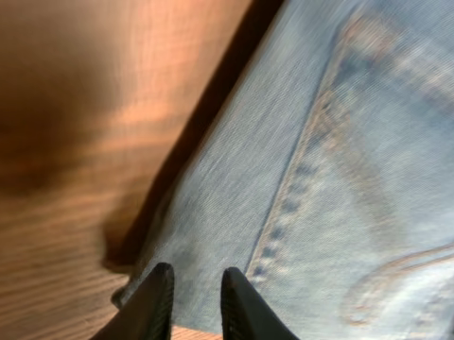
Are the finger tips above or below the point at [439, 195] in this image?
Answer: below
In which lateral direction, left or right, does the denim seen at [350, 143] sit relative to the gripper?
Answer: right
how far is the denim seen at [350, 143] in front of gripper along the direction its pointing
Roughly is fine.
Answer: 8 centimeters
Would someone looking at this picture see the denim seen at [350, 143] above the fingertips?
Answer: yes
